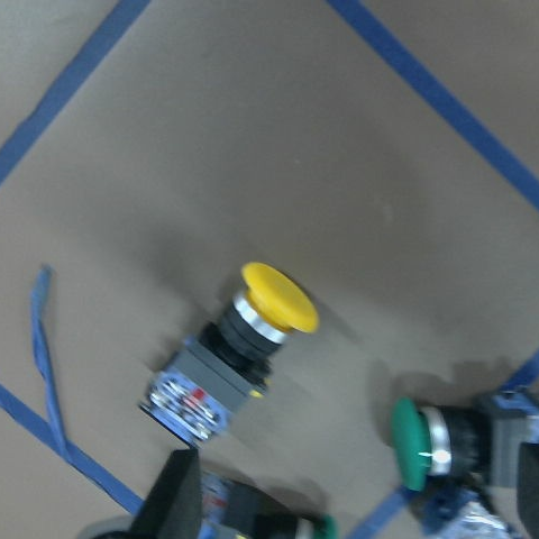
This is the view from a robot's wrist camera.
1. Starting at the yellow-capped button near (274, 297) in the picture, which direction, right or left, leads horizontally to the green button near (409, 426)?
Right
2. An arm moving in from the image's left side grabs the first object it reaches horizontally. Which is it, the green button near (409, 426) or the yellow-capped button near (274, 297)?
The yellow-capped button
